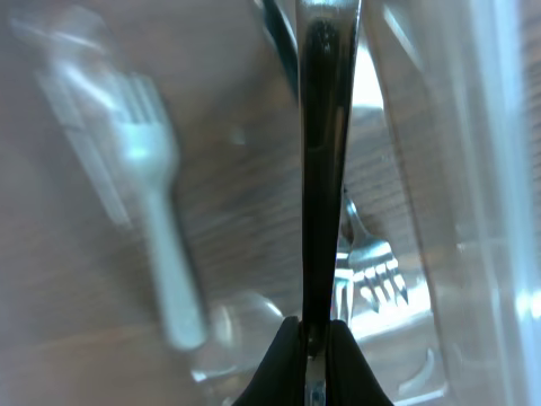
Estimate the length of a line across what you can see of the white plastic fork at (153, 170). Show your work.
Real size ≈ 16.3 cm
Endpoints: (129, 75), (197, 346)
Size in the image = sqrt((197 - 129)^2 + (346 - 75)^2) = 279 px
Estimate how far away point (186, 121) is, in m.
0.192
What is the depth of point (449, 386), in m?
0.249
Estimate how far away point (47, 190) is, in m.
0.203
